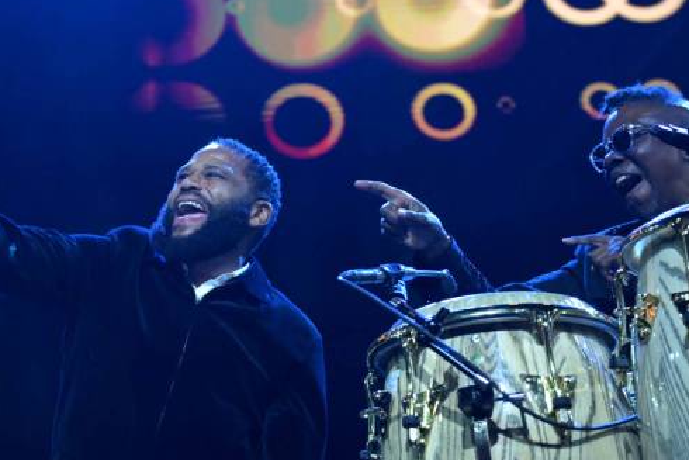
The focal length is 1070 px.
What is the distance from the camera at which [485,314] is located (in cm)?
264

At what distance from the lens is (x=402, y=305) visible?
105 inches

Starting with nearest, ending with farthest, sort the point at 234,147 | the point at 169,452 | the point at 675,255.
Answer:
the point at 675,255
the point at 169,452
the point at 234,147

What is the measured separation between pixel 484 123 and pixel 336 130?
0.62 m

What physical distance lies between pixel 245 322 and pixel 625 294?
1396 millimetres

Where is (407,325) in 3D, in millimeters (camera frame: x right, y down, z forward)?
(159, 243, 2728)

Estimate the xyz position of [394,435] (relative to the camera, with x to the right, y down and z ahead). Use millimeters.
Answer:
(124, 513, 2682)

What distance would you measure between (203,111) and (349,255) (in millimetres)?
862

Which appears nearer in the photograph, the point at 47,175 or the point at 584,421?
the point at 584,421

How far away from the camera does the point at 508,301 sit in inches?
104

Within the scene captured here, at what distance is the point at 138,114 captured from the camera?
14.6 ft

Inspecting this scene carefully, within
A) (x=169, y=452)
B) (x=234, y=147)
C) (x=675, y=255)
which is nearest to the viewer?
(x=675, y=255)

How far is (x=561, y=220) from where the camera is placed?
14.6 ft

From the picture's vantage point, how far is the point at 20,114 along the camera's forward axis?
4.43 metres

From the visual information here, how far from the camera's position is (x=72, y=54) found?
14.8 ft

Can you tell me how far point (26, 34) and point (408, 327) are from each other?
2.57 m

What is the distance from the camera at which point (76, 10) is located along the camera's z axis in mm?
4528

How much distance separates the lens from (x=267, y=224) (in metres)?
4.12

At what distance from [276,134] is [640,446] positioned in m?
2.38

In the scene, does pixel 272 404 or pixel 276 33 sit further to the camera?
pixel 276 33

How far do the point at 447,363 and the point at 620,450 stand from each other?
1.46 ft

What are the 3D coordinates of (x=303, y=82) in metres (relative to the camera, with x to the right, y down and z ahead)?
(-0.18, -0.62, 4.49)
